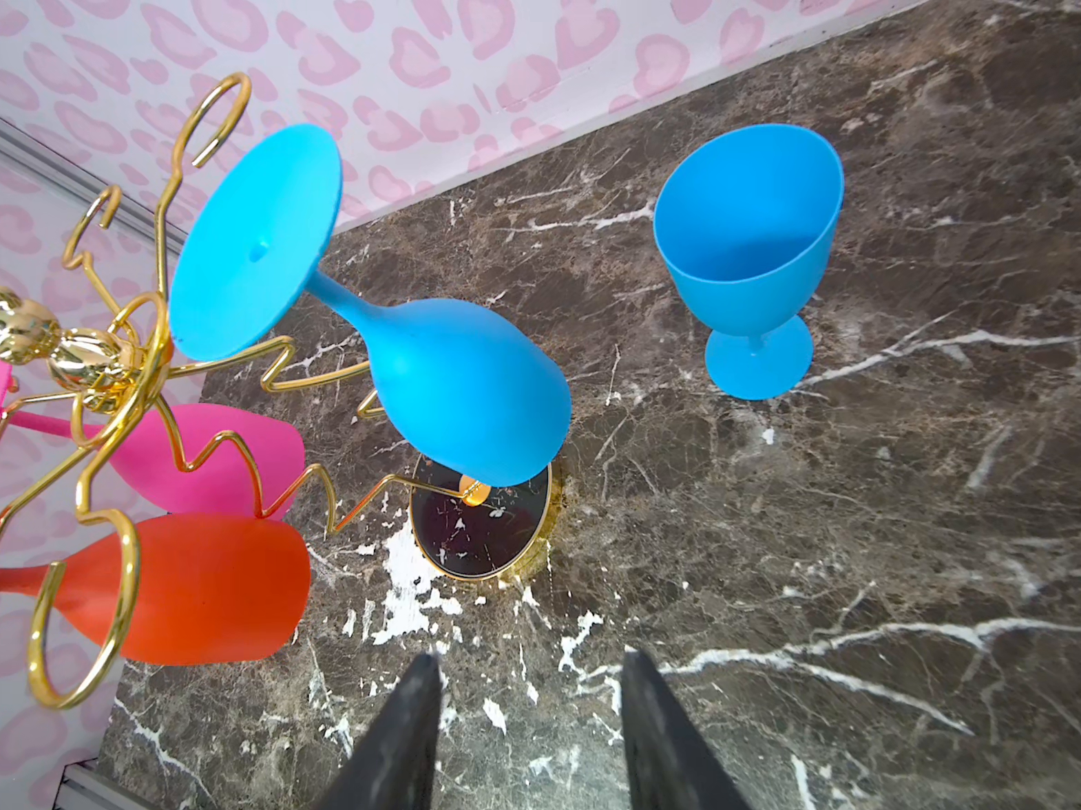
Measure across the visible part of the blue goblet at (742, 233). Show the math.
Physical size ≈ 17.9 cm
Endpoints: (714, 383), (763, 124)
Size in pixels = √((763 − 714)² + (383 − 124)²) = 264 px
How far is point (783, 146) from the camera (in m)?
0.232
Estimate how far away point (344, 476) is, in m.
0.538
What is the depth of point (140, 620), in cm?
22.3
